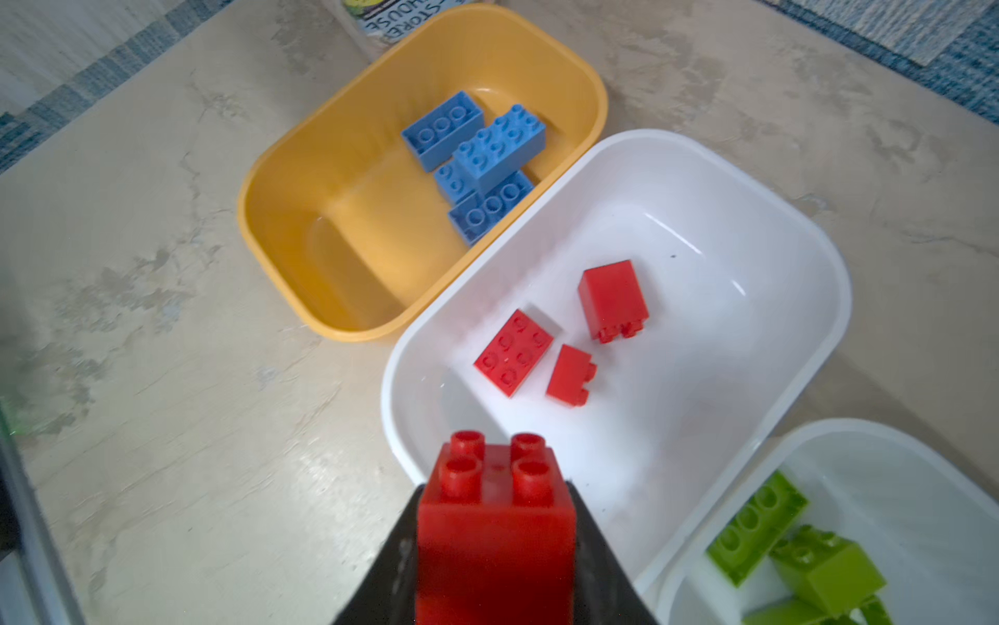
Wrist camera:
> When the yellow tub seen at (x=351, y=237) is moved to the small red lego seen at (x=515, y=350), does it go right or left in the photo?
right
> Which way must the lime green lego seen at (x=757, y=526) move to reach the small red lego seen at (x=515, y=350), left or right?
left
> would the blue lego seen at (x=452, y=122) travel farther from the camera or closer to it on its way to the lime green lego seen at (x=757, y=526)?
closer
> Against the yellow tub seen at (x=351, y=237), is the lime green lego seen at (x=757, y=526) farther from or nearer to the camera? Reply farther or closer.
closer
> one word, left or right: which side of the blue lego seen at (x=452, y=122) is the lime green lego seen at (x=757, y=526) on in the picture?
right
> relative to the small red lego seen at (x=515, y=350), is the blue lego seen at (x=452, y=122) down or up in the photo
up
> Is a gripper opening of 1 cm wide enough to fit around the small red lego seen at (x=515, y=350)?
no
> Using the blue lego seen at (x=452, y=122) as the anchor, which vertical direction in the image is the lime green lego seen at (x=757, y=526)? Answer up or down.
down
